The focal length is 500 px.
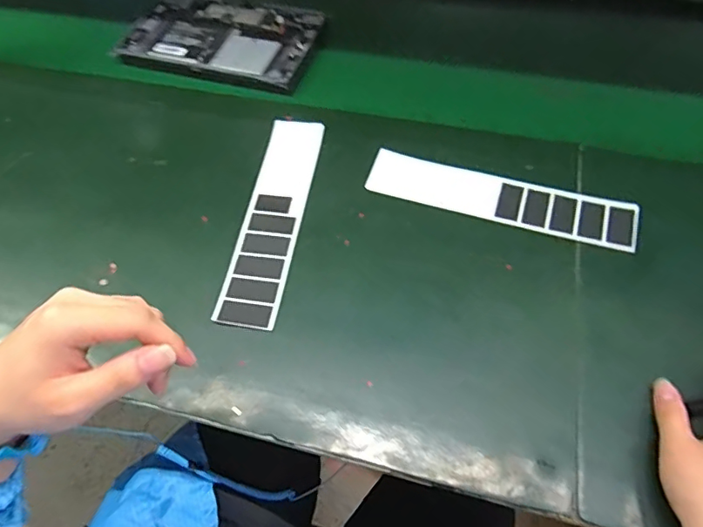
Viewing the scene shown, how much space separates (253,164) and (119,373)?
1.154 ft

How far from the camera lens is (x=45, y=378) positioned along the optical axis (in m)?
0.252

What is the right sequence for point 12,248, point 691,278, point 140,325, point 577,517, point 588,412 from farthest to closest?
point 12,248
point 691,278
point 588,412
point 577,517
point 140,325

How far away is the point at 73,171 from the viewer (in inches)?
22.64

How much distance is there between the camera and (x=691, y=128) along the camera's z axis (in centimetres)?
59.4

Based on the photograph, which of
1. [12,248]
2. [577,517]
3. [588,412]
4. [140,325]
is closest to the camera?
[140,325]

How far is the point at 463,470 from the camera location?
1.284 feet

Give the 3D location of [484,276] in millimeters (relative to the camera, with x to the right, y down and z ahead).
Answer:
(126, 13, 486)

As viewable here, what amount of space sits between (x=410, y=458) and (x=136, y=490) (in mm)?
312

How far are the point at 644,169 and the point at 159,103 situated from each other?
578 millimetres

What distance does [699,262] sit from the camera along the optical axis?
1.593 ft

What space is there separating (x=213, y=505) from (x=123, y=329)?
1.029ft

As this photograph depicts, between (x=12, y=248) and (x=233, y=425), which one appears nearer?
(x=233, y=425)

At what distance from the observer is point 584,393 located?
1.378 ft

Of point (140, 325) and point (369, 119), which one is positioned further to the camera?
point (369, 119)

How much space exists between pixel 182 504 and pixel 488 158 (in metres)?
0.492

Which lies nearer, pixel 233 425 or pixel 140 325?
pixel 140 325

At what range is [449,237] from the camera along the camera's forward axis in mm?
511

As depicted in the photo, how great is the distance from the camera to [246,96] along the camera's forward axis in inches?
25.32

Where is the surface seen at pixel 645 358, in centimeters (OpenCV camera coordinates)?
(24.5, 8.0, 42.9)

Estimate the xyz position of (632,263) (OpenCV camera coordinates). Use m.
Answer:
(0.261, 0.001, 0.485)

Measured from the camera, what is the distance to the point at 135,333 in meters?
0.267

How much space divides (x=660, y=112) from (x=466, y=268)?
32.5 cm
